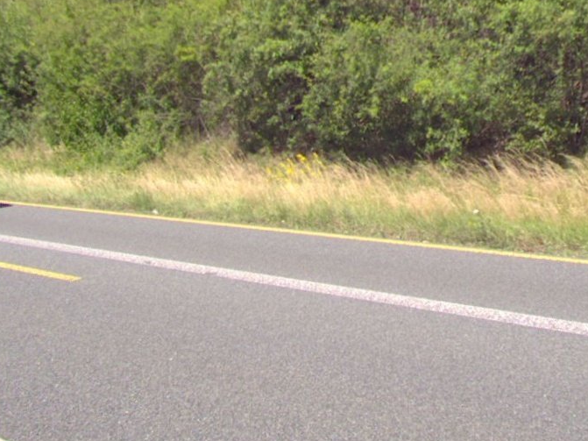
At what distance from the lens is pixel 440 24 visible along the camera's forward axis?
16.6 meters

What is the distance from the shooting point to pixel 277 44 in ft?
54.3

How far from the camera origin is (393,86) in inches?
575

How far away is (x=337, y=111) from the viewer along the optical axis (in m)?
16.1

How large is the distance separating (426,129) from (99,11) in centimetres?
1262

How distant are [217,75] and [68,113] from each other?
589cm

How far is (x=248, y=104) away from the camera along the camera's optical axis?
1734 centimetres

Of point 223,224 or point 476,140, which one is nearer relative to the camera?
point 223,224

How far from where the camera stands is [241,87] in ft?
59.4

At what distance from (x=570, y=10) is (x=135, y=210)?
774 cm

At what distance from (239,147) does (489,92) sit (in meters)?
6.04

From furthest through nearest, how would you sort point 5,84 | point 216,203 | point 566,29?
point 5,84 → point 216,203 → point 566,29

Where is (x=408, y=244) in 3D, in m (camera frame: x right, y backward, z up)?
(1.38, -10.50, -0.26)

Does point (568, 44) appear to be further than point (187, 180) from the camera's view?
No

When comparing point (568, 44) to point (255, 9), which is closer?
point (568, 44)

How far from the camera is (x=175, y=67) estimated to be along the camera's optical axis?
18917mm

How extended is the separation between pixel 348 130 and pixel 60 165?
8.13 meters

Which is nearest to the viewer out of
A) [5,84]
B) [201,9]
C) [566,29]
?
[566,29]

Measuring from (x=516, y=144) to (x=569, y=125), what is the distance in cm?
91

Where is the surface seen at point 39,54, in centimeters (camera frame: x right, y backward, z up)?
(-726, -2500, 462)

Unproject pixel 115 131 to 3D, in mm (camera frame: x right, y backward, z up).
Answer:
(-4180, -20662, 2044)

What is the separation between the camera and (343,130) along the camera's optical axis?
1625 cm

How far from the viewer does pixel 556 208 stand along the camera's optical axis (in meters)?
10.7
